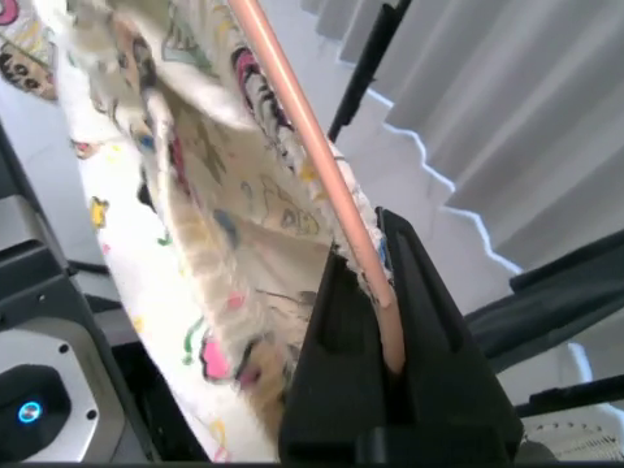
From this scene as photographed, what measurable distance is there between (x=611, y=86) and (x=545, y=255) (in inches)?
21.99

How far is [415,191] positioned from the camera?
5.137 feet

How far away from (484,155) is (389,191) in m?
0.35

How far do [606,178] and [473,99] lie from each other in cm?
49.3

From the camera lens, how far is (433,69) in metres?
1.47

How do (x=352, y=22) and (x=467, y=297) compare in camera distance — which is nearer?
(x=467, y=297)

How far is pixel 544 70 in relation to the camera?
3.806ft

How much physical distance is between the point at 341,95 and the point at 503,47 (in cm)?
65.7

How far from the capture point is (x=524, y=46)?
117.7cm

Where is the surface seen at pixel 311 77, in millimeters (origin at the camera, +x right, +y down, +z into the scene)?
(-1, -638, 1708)

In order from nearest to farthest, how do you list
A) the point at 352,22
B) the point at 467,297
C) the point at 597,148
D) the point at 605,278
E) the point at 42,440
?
the point at 42,440
the point at 605,278
the point at 597,148
the point at 467,297
the point at 352,22

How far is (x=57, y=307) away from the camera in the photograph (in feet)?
1.28

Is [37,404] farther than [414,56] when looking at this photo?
No

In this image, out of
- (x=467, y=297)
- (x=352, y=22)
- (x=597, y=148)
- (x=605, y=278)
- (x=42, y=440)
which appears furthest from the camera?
(x=352, y=22)

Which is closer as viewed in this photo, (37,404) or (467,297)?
(37,404)

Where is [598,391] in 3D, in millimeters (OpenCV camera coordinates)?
(459, 254, 638)

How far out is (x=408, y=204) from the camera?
152.4 centimetres

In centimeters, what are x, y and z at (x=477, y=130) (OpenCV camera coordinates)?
(57.6, -35.9, 142.1)

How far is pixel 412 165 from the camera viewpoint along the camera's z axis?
1627 mm

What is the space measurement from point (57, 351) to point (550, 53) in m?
1.31

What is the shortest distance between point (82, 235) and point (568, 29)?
4.608 feet

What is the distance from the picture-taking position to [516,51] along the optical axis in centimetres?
120.1

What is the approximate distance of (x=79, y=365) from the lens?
35.7 cm
